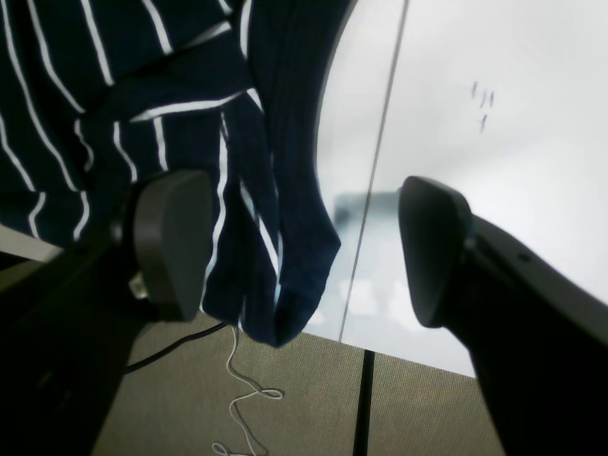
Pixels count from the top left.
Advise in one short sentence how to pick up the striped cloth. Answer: Pinch a raised fold of the fabric and lift slowly so it doesn't snag or slip.
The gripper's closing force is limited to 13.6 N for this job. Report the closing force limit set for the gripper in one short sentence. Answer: The closing force limit is 13.6 N.
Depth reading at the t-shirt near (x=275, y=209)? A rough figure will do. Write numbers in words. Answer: fifteen centimetres
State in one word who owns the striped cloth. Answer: Unknown
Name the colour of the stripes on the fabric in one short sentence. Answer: The stripes are white.
